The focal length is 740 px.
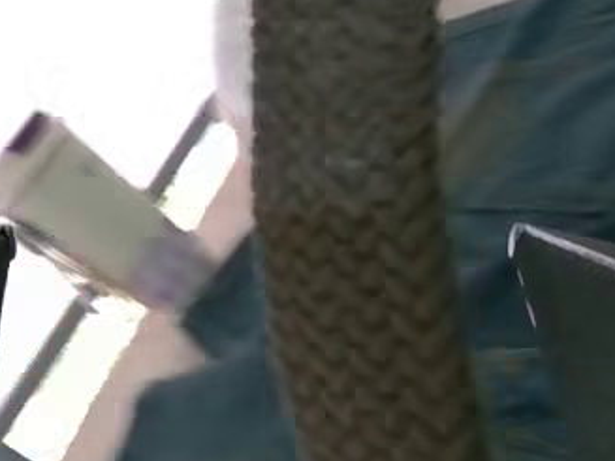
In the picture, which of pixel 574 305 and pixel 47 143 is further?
pixel 47 143

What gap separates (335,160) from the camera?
111 millimetres

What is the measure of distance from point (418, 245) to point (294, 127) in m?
0.026

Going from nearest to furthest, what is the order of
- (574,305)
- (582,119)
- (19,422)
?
(574,305)
(582,119)
(19,422)

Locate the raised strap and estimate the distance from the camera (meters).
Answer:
(358, 264), 0.110 meters

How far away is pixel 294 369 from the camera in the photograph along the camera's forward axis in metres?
0.115

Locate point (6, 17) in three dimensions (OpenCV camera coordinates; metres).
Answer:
(-0.340, -0.241, 0.797)

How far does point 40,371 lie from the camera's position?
75.1 centimetres

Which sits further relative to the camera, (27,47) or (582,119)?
(27,47)

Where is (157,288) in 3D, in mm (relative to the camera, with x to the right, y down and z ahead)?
(-108, 42, 523)

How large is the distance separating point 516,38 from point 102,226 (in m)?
0.288

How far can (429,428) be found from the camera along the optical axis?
109 millimetres

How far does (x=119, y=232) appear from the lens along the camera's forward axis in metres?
0.508

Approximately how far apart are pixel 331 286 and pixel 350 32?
38 millimetres

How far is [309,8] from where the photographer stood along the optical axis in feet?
0.377

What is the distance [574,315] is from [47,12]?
84.2cm

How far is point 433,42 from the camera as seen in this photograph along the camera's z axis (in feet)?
0.373

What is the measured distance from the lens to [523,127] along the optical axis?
1.222 feet
